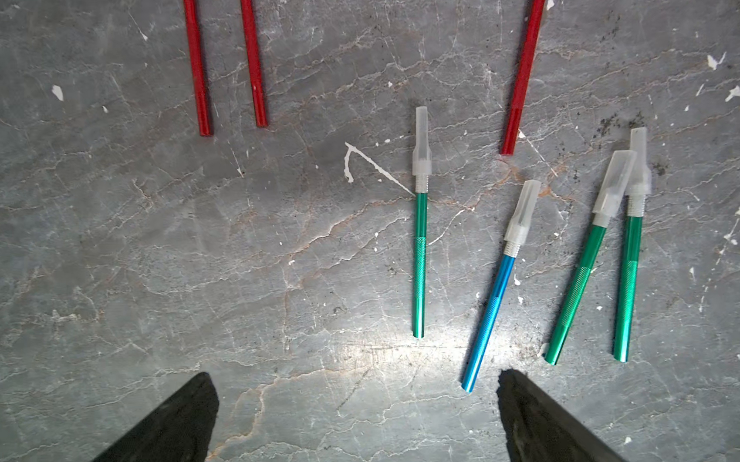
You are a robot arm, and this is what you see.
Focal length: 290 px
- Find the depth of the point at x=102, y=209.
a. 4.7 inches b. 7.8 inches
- b
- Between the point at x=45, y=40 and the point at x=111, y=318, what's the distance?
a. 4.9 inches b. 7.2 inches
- b
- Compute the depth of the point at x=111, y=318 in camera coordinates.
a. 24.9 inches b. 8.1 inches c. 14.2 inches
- b
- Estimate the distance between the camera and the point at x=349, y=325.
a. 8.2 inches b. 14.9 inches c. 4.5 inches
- a
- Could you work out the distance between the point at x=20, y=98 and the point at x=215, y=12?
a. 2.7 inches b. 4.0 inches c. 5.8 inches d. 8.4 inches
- c
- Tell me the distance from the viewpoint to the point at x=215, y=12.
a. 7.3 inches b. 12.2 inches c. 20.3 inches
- a
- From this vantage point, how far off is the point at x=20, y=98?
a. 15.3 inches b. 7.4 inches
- b
